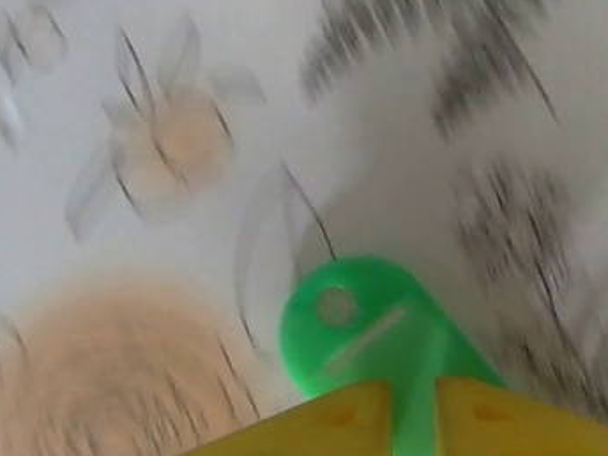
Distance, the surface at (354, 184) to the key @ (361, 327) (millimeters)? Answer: 20mm
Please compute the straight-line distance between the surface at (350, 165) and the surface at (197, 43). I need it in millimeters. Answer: 27mm
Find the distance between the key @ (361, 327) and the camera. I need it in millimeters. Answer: 97mm
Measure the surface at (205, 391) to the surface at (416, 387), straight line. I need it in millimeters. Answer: 29mm
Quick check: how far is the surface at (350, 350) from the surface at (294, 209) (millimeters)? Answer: 21mm
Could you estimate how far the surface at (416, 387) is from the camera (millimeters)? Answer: 95mm
